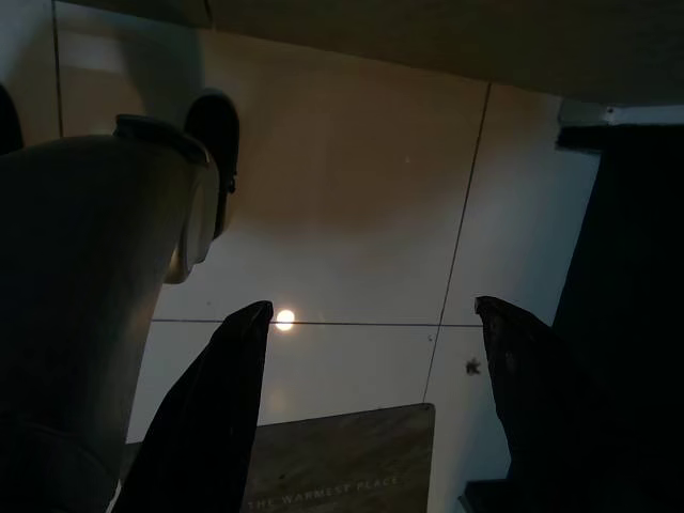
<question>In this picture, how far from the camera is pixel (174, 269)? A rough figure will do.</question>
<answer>In camera coordinates, pixel (174, 269) has a depth of 221 millimeters.</answer>
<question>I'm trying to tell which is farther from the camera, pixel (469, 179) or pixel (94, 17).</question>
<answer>Comparing how far pixel (469, 179) and pixel (94, 17) are from the camera, the farther is pixel (469, 179).</answer>
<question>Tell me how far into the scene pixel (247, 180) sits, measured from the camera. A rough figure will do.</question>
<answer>The photo places pixel (247, 180) at a depth of 566 millimeters.</answer>
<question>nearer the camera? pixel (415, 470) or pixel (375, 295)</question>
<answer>Between pixel (415, 470) and pixel (375, 295), the one closer to the camera is pixel (375, 295).</answer>
